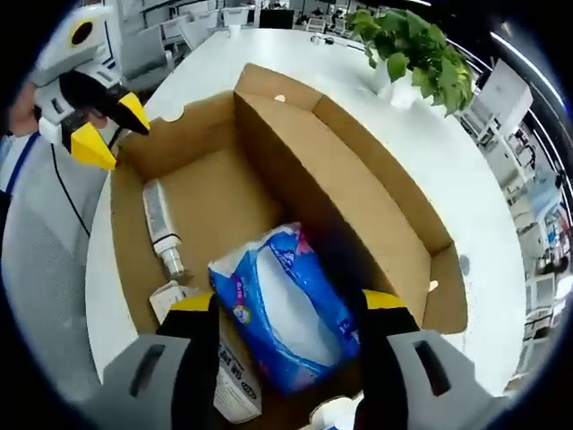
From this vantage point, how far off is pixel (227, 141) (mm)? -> 237 mm, roughly.
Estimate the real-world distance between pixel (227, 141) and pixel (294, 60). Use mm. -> That's roughly 479 mm.
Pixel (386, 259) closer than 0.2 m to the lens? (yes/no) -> Yes
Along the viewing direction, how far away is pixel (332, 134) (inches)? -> Looks like 9.8 in.
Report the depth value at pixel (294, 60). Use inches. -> Looks like 18.7 in.
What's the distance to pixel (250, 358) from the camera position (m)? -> Pixel (250, 358) sits about 0.134 m away.
